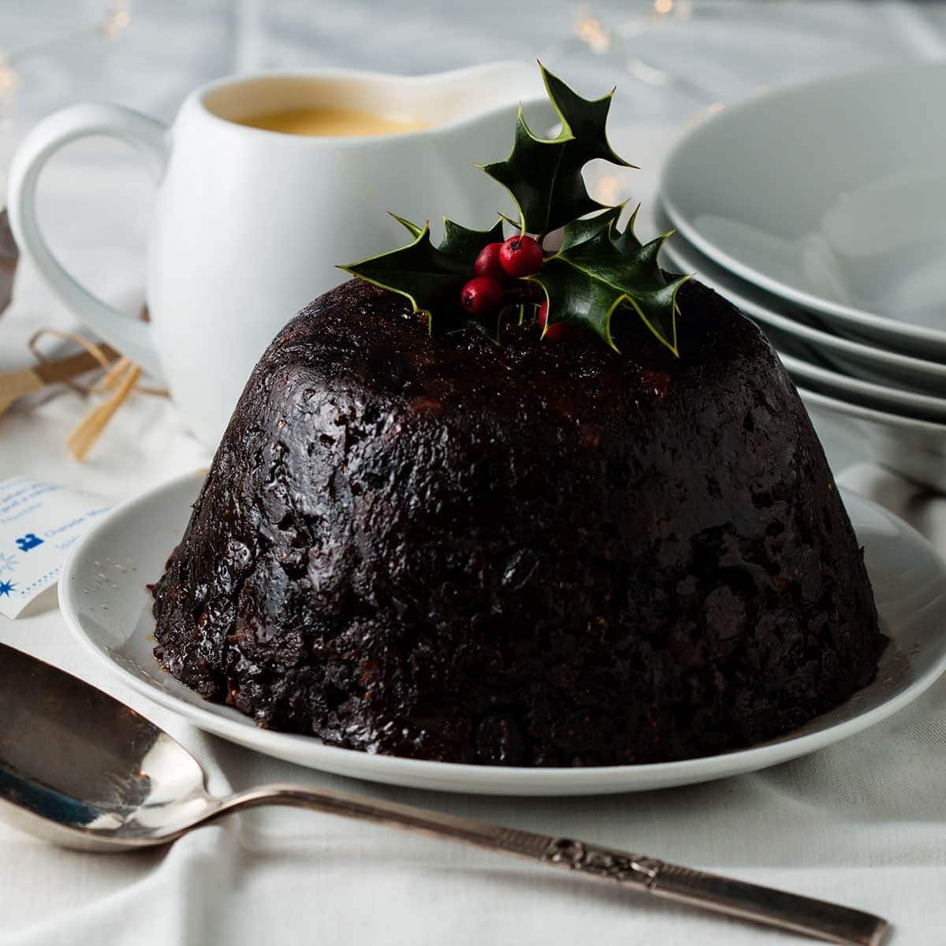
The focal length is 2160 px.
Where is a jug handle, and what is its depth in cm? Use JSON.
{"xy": [32, 232], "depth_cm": 56.1}
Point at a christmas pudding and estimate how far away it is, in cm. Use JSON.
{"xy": [523, 506], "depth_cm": 41.8}
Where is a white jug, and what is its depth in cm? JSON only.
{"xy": [273, 206], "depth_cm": 53.2}
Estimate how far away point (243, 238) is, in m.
0.54
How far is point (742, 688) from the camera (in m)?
0.43
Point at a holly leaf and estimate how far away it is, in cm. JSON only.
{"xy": [555, 161], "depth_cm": 44.4}
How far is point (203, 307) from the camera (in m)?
0.54
